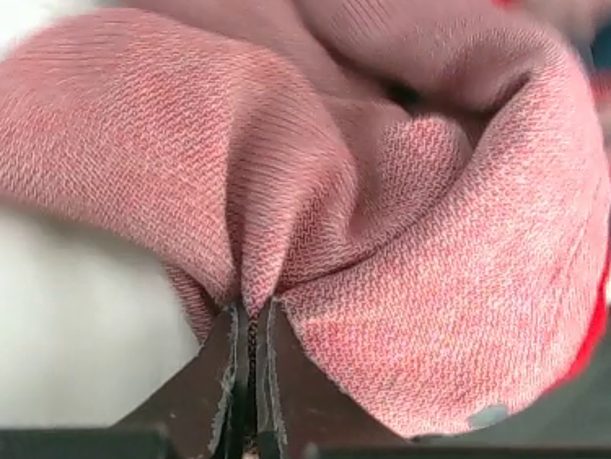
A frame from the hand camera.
How far is the spot at pixel [5, 82] from me, looking through this camera? Answer in a sentence. The depth at the spot at pixel [5, 82] is 15.8 cm.
Estimate the camera's range to the spot at pixel [502, 161]. Answer in a sentence. The depth at the spot at pixel [502, 161] is 14.5 cm.
Would you say the spot at pixel [373, 297] is behind the spot at pixel [579, 420], depth-wise, from the camera's view? No.
i need the depth for the spot at pixel [160, 161]
Answer in a sentence. Measured from the camera, the spot at pixel [160, 161] is 14.7 cm away.
How far is the spot at pixel [310, 259] from where the picture was taken? Answer in a sentence. The distance from the camera to the spot at pixel [310, 259] is 14.5 cm.
Estimate the camera's range to the spot at pixel [421, 331]. Answer in a sentence. The camera's distance to the spot at pixel [421, 331] comes out to 14.1 cm.
